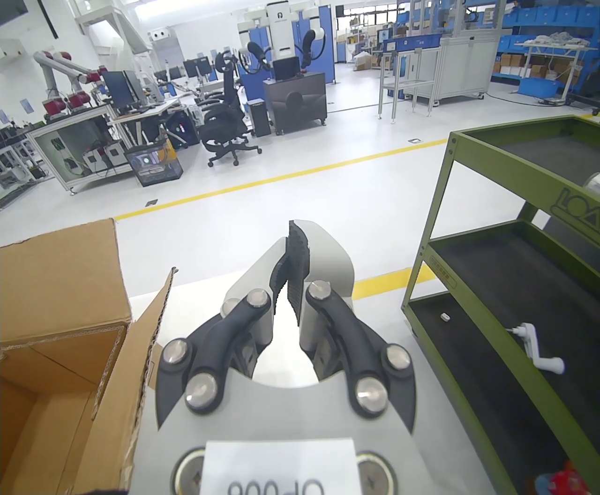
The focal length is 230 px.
The surface at (269, 65) lies at roughly 2.93 metres from the camera.
The camera sees the surface at (306, 85) at a depth of 2.88 metres.
The distance from the camera to the surface at (460, 60) is 2.73 metres.
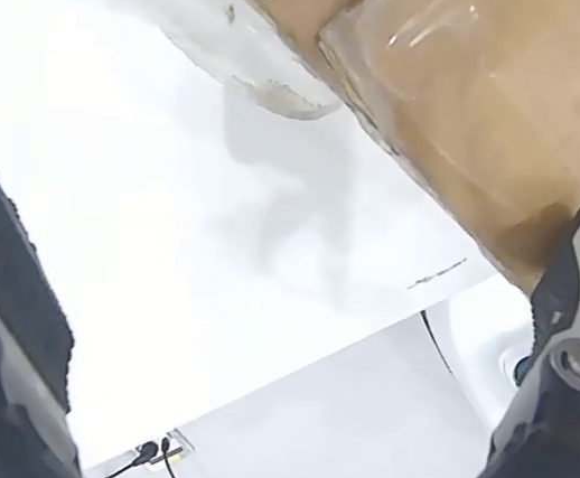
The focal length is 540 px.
The surface at (546, 374) lies at roughly 0.09 metres from the camera.
The camera sees the surface at (123, 306) at a depth of 0.32 metres.
The distance from the camera to the surface at (450, 420) is 1.15 metres.
